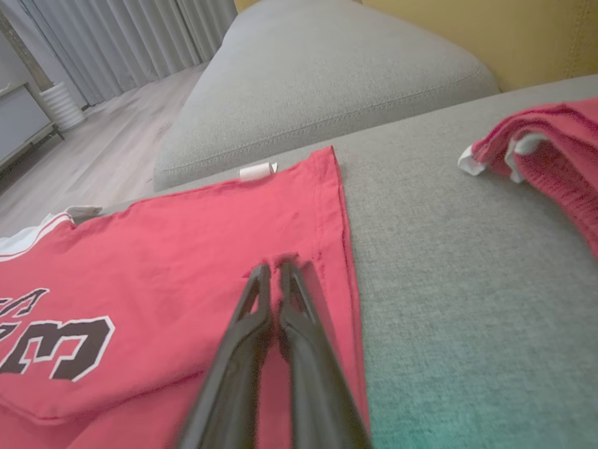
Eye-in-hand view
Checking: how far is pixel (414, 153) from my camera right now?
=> 24.0 cm
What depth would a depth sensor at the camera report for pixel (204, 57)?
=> 322.1 cm
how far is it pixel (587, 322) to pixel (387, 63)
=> 45.1 cm
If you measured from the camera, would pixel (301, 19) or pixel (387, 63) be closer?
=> pixel (387, 63)
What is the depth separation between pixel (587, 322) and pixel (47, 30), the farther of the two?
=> 282.0 cm
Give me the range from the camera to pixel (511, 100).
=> 29.0 cm
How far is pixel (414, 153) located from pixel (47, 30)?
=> 423.0 cm
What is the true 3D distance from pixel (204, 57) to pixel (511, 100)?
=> 354.6 cm
